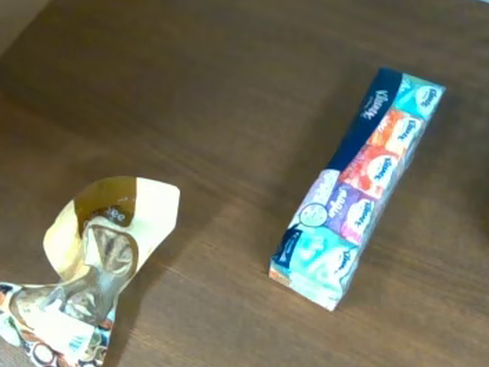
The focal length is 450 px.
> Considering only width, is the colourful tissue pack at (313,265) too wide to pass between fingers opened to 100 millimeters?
No
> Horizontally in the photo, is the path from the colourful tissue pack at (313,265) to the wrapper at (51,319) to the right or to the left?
Left
